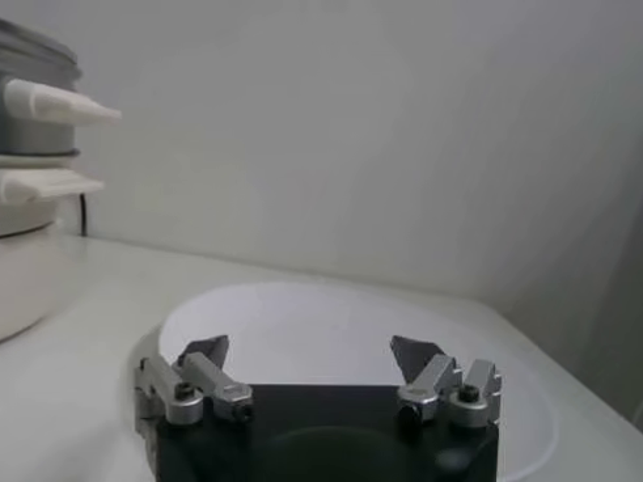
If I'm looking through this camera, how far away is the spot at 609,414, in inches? Somewhere near 16.0 inches.
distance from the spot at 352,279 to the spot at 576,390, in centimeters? I get 32.1 centimeters.
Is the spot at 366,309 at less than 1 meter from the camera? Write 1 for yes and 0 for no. 1
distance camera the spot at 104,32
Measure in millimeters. About 578 millimeters.
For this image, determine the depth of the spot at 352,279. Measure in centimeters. I'd say 67.1 centimeters.
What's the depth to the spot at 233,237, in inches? 25.5 inches from the camera.
